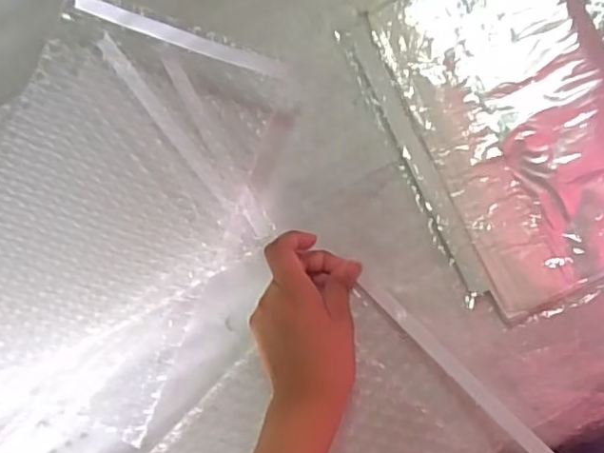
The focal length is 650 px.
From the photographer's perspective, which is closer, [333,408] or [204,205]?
[333,408]

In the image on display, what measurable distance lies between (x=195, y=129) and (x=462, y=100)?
0.210 metres

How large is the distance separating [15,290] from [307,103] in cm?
25.8

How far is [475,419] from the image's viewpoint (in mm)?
468

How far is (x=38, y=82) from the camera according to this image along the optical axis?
1.741 ft

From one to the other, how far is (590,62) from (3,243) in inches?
18.39

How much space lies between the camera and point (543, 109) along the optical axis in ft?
1.606

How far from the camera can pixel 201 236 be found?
19.28 inches

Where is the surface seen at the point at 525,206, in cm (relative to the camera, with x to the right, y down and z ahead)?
(17.3, -1.5, 48.1)

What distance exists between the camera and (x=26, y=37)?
0.585m

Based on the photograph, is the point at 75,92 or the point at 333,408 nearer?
the point at 333,408

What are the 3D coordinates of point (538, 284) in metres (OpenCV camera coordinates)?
(0.179, 0.044, 0.471)

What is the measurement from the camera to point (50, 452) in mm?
516

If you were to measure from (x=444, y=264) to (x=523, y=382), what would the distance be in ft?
0.354

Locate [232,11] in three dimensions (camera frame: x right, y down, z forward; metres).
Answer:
(-0.056, -0.180, 0.558)

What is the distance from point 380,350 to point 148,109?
0.843ft

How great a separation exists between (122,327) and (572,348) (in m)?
0.337

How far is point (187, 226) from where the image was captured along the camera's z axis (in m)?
0.496

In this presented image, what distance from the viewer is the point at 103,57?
1.741 ft

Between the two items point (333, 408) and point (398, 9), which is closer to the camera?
point (333, 408)

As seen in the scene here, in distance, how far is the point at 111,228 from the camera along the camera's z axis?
50.6 centimetres
